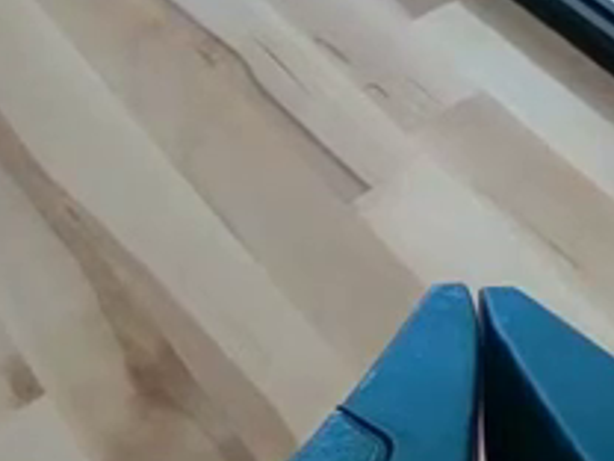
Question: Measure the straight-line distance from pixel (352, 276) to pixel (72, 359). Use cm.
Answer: 10.7 centimeters

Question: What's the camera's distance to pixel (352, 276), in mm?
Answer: 371 millimeters

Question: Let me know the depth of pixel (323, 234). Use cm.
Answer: 38.3 centimeters

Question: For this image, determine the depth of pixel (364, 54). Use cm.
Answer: 44.3 centimeters

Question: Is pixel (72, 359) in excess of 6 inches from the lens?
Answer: yes

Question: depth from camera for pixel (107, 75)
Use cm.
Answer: 44.3 centimeters

